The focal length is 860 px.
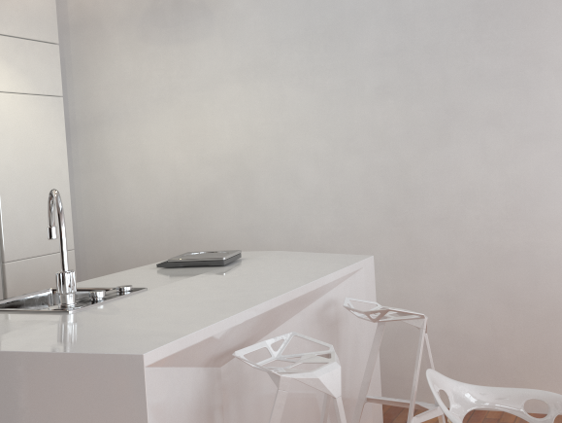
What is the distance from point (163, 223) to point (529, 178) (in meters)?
2.12

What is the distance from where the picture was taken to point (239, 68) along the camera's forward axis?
4907 mm

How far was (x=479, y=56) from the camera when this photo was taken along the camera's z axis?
173 inches

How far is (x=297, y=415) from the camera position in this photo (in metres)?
3.36

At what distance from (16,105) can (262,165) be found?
1410 mm

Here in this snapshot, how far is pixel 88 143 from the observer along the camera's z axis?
5.33 m

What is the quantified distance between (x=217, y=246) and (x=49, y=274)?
987 mm

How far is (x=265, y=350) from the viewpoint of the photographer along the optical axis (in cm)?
315

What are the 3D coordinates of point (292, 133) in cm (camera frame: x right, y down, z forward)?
(6, -43, 481)

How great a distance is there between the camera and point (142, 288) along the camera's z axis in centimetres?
319

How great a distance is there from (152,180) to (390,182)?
1.46m

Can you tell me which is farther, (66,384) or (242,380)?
(242,380)

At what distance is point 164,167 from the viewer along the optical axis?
16.9 ft

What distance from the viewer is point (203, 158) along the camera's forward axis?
5.04 m

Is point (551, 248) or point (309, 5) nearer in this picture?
point (551, 248)

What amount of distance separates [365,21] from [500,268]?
1468 mm

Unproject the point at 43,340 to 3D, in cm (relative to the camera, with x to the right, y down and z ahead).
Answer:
(-66, 36, 235)

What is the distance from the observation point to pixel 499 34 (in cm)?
436

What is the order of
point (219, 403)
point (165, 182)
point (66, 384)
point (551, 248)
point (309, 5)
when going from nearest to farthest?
point (66, 384) < point (219, 403) < point (551, 248) < point (309, 5) < point (165, 182)

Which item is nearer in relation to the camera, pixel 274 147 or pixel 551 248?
pixel 551 248

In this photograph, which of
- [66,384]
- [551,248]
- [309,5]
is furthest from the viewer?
[309,5]

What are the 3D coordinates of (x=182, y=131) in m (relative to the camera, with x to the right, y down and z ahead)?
(-0.58, -0.47, 5.07)

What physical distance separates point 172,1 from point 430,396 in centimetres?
267
